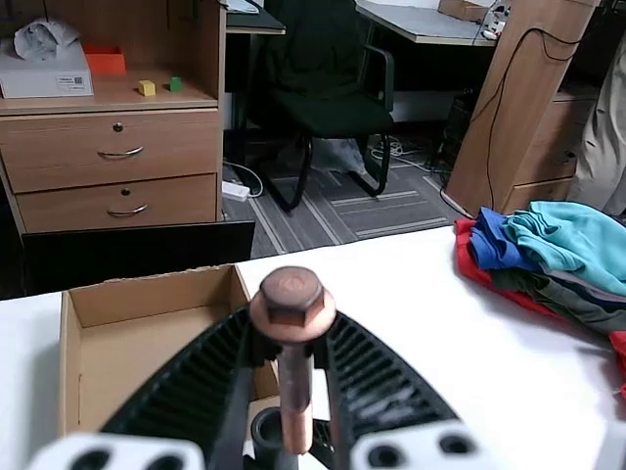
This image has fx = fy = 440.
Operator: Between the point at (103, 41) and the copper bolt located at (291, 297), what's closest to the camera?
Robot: The copper bolt located at (291, 297)
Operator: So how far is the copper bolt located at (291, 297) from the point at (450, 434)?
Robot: 5.0 centimetres
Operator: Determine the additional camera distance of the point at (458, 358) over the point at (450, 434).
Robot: 37.8 centimetres
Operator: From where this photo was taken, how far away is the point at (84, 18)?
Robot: 122.4 centimetres
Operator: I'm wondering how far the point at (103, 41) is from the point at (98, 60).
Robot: 10.1 centimetres
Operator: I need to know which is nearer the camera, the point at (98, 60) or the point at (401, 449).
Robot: The point at (401, 449)
